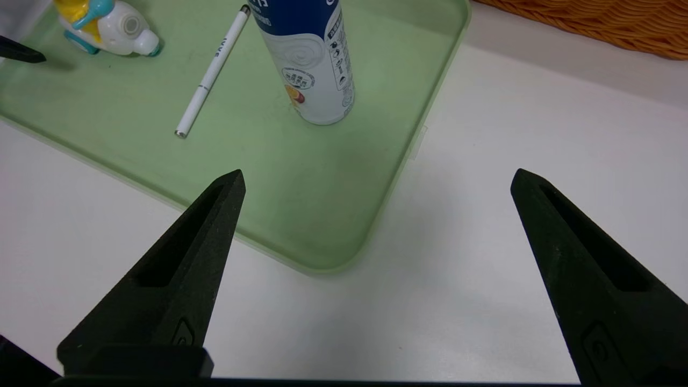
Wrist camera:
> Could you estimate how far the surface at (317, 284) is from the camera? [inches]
9.8 in
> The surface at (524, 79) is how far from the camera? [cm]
27.9 cm
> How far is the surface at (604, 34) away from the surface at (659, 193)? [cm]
13.1 cm
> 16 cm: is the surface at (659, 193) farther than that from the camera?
yep
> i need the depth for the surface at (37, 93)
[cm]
32.4 cm
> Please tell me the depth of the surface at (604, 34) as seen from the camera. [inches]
10.8 in
